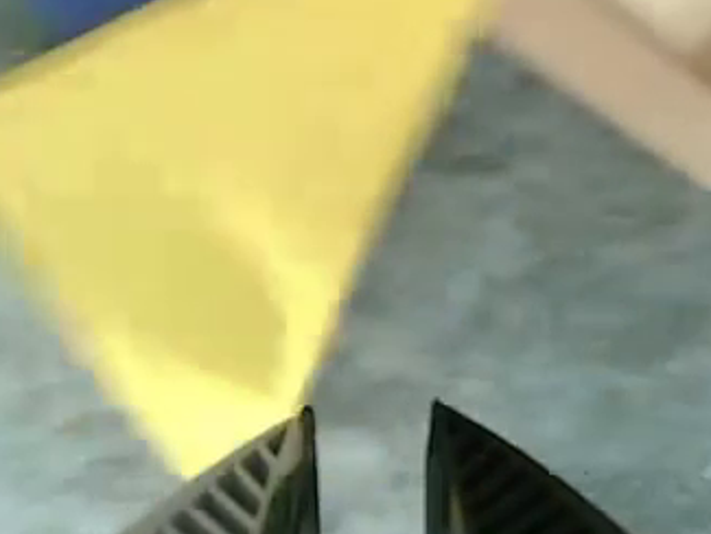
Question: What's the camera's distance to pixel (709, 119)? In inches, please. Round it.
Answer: Roughly 5 inches from the viewpoint.

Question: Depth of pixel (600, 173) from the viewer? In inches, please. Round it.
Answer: Depth: 5 inches.

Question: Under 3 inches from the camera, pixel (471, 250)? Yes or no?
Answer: no

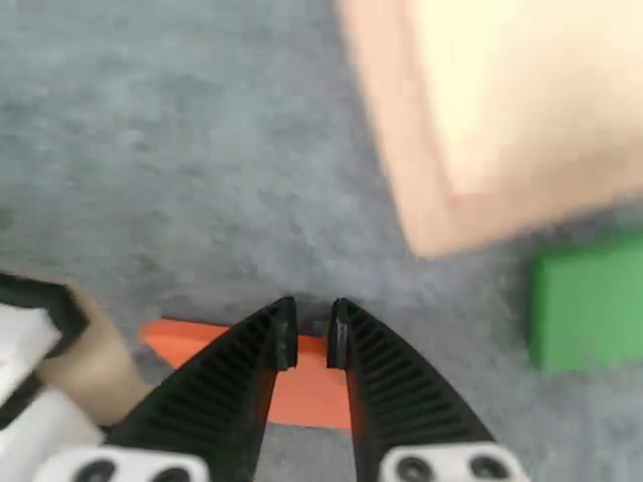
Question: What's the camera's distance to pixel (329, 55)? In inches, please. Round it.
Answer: Roughly 4 inches from the viewpoint.

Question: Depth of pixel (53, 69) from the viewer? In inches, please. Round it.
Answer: Depth: 4 inches.

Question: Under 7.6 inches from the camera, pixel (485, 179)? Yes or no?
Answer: yes

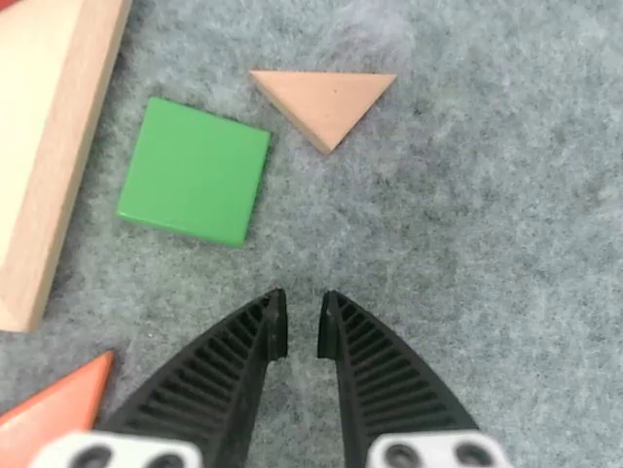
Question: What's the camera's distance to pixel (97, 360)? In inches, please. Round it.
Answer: Roughly 4 inches from the viewpoint.

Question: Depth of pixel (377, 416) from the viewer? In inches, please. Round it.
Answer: Depth: 3 inches.

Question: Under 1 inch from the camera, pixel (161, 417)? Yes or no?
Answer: no

